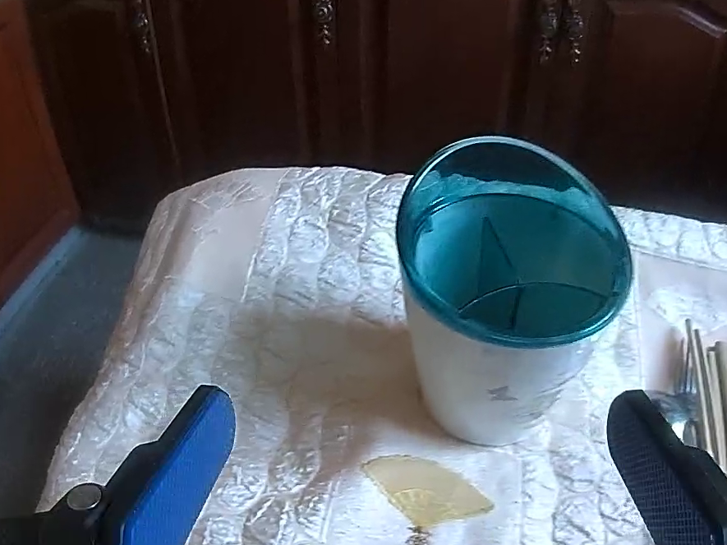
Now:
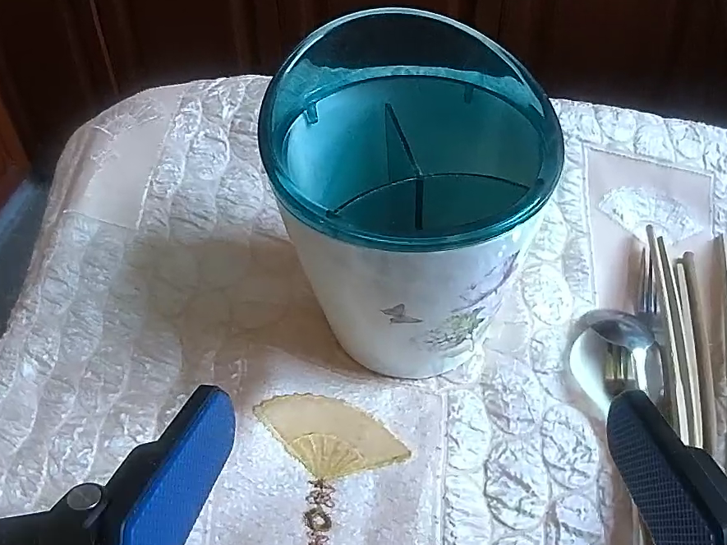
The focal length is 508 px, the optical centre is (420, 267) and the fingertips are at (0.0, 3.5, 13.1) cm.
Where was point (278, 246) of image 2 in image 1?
[373, 328]
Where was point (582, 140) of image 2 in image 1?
[633, 245]
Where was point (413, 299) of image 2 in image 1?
[513, 382]
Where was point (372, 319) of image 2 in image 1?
[468, 396]
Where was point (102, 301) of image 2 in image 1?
[209, 364]
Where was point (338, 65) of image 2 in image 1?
[451, 182]
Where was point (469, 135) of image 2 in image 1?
[555, 248]
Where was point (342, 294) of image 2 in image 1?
[443, 375]
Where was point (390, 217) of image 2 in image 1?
[491, 315]
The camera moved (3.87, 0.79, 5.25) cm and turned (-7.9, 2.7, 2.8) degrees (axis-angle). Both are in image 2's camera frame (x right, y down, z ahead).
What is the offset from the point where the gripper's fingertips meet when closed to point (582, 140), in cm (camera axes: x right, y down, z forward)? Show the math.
In image 1: (633, 245)
Lens distortion: too large to triangulate
Depth: about 32.8 cm
Right of the camera: about 11.1 cm
Down from the camera: about -8.7 cm
Offset = (right, down, depth) - fingertips = (11.1, -8.7, 32.8) - (0.0, 3.5, 13.1) = (11.1, -12.2, 19.7) cm
If I closed now, would that point be between the fingertips? no
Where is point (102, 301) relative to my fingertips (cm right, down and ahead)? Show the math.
In image 1: (209, 364)
Lens distortion: too large to triangulate
Depth: about 26.5 cm
Right of the camera: about -19.4 cm
Down from the camera: about 2.0 cm
Offset = (right, down, depth) - fingertips = (-19.4, 2.0, 26.5) - (0.0, 3.5, 13.1) = (-19.4, -1.5, 13.4) cm
If I closed now, would that point be between the fingertips? no
